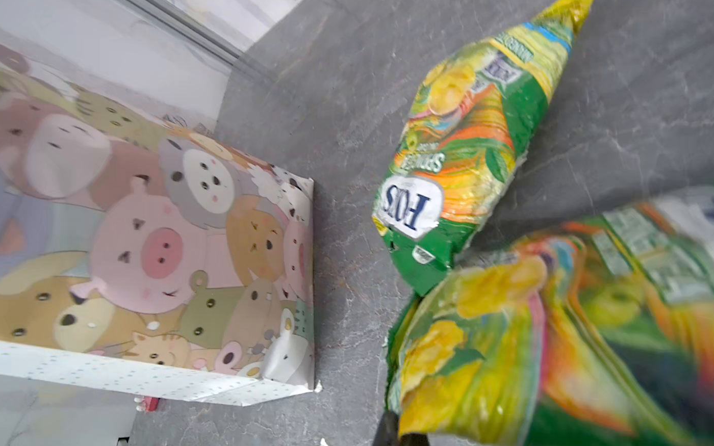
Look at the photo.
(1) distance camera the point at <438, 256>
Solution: Approximately 18.4 centimetres
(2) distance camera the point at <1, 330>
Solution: Approximately 17.6 centimetres
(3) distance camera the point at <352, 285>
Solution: Approximately 30.0 centimetres
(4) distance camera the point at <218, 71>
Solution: Approximately 80.1 centimetres
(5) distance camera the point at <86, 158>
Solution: Approximately 19.0 centimetres
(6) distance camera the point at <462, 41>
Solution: Approximately 27.9 centimetres
